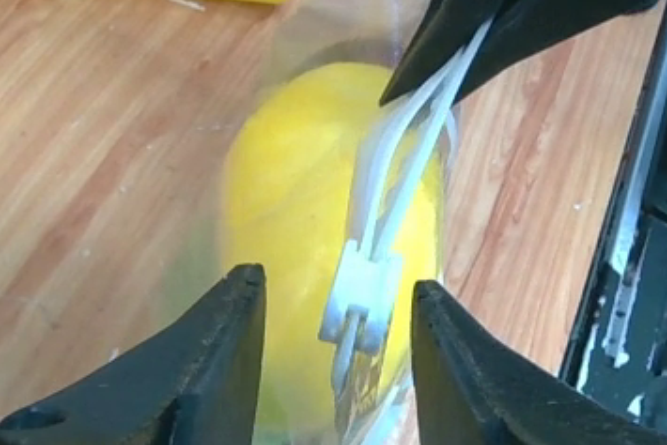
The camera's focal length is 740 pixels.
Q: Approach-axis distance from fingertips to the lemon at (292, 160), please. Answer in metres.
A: ~0.054 metres
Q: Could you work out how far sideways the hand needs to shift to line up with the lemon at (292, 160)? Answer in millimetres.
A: 13 millimetres to the left
